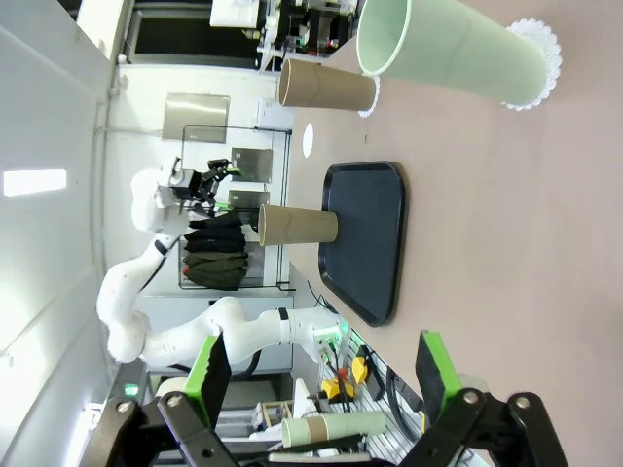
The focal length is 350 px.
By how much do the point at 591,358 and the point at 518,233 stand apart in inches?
5.37

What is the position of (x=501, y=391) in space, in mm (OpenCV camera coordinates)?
(189, 144, 298)

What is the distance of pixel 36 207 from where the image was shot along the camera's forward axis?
2.192m

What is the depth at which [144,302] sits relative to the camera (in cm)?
397.2

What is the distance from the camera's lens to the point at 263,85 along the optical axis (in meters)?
4.136

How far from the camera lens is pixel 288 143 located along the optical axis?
14.389 ft

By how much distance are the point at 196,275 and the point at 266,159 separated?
5.541ft

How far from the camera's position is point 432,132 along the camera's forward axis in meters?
0.425

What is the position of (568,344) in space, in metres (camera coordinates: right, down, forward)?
(0.211, 0.081, 0.231)

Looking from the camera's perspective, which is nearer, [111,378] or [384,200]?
[384,200]

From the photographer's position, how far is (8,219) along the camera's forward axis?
1754 millimetres

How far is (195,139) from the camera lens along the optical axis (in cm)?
403.8

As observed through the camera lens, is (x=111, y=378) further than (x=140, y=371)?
No

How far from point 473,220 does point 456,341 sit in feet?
0.457

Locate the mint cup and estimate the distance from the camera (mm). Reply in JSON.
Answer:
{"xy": [447, 50], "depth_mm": 206}

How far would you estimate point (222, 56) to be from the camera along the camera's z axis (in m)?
3.996

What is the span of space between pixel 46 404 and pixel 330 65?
316.3 cm

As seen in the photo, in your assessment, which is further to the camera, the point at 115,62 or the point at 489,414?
the point at 115,62
